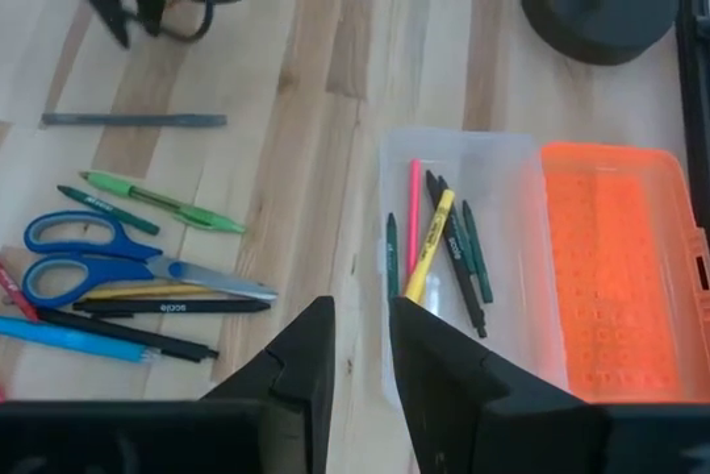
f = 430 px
Sideways adjustment for the black pen at (117,307)? I need it in millimetres. A rough figure will do. 162 to the left
Along the gripper's forward direction, how far do the fingertips have left to the scissors at (126,261)? I need it in millimetres. A rough figure will do. 200
Along the tool's pointing axis, how far past the tip is the black pen at (117,307)? I need it in millimetres. A rough figure will do. 182
My fingers vs the scissors at (126,261): how far apart, left to right? I need it in millimetres. A rough figure will do. 158 to the left
